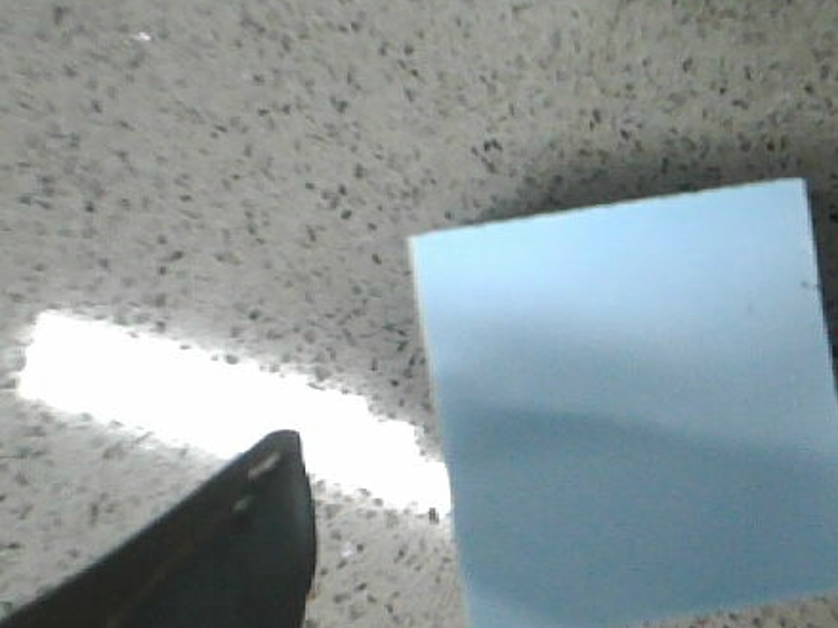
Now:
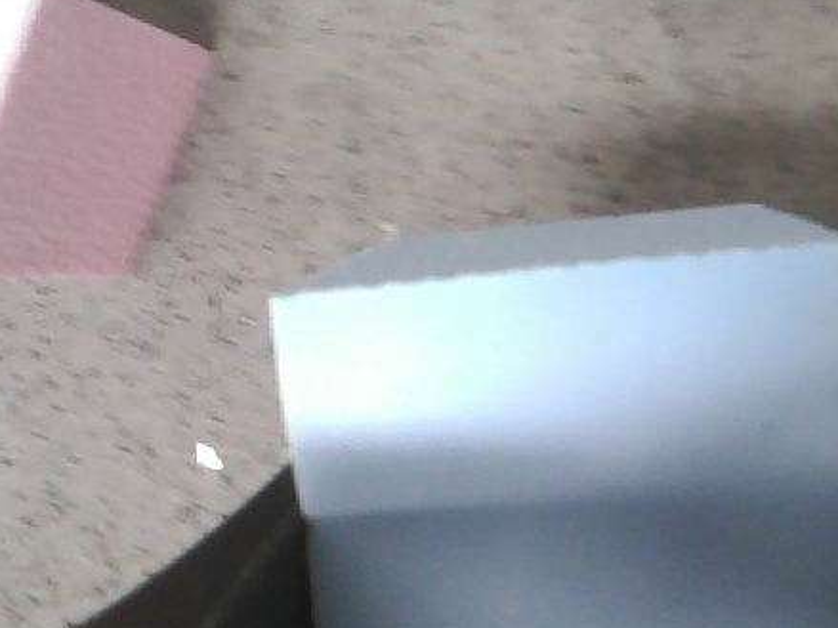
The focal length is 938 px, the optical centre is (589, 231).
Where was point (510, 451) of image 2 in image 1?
moved
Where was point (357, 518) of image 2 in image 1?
moved
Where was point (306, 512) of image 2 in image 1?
on the gripper
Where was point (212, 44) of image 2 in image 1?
out of view
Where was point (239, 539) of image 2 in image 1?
on the gripper
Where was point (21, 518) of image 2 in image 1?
out of view
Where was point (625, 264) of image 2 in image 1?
moved
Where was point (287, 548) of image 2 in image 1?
on the gripper
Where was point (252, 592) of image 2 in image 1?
on the gripper
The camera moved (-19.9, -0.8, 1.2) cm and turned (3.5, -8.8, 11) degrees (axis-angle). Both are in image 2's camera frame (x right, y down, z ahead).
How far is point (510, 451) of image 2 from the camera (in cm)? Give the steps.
In image 1: it moved, so can't triangulate
Estimated depth ≈ 9.7 cm
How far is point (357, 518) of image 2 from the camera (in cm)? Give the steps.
In image 1: it moved, so can't triangulate
Estimated depth ≈ 9.7 cm
